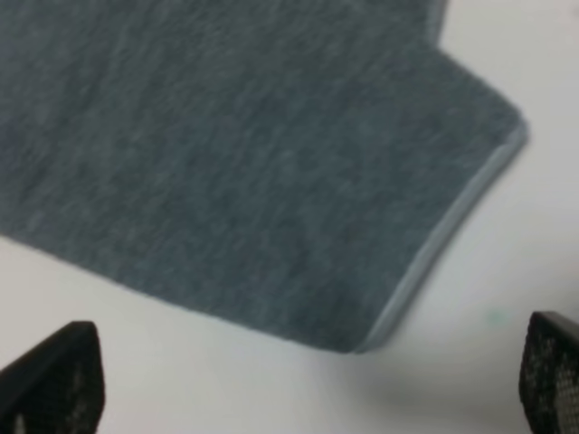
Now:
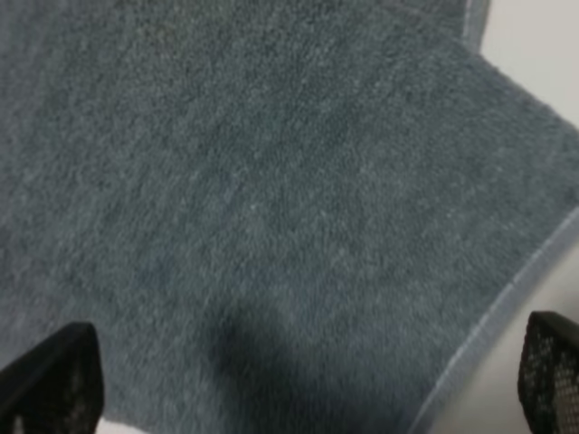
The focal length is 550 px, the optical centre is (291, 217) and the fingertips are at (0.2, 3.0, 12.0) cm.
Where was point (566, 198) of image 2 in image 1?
[494, 139]
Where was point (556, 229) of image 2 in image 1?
[488, 160]
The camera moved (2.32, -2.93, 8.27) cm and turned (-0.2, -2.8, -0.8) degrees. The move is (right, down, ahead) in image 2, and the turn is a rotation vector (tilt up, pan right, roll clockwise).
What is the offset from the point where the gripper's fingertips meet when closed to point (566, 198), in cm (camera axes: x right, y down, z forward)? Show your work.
In image 1: (494, 139)
Lens distortion: small
Without the rotation = (494, 139) rotated by (0.2, 2.8, 0.8) degrees = (526, 139)
Parallax in y = 139 - 198 = -59 px
Pixels from centre = 139 - 217 = -78 px
Depth = (focal length * move down - pixels from centre * move ahead) / parallax = (550 * (-2.93) - (-78) * 8.27) / (-59) = (-1611.5 - (-645.06)) / (-59) = -966.44 / (-59) = 16.4 cm
Right of the camera = (x - centre x) * depth / focal length = (566 - 291) * 16.4 / 550 = 8.2 cm
Down from the camera = (y - centre y) * depth / focal length = (198 - 217) * 16.4 / 550 = -0.6 cm
From the fingertips = (right, down, depth) - fingertips = (8.2, -0.6, 16.4) - (0.2, 3.0, 12.0) = (8.0, -3.6, 4.4) cm
Would the fingertips close on that exact spot? no
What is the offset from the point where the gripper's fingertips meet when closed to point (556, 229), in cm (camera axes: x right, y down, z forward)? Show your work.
In image 1: (488, 160)
Lens distortion: small
Without the rotation = (488, 160) rotated by (0.2, 2.8, 0.8) degrees = (520, 160)
Parallax in y = 160 - 229 = -69 px
Pixels from centre = 160 - 217 = -57 px
Depth = (focal length * move down - pixels from centre * move ahead) / parallax = (550 * (-2.93) - (-57) * 8.27) / (-69) = (-1611.5 - (-471.39)) / (-69) = -1140.11 / (-69) = 16.5 cm
Right of the camera = (x - centre x) * depth / focal length = (556 - 291) * 16.5 / 550 = 8.0 cm
Down from the camera = (y - centre y) * depth / focal length = (229 - 217) * 16.5 / 550 = 0.4 cm
From the fingertips = (right, down, depth) - fingertips = (8.0, 0.4, 16.5) - (0.2, 3.0, 12.0) = (7.8, -2.6, 4.5) cm
Would the fingertips close on that exact spot? no
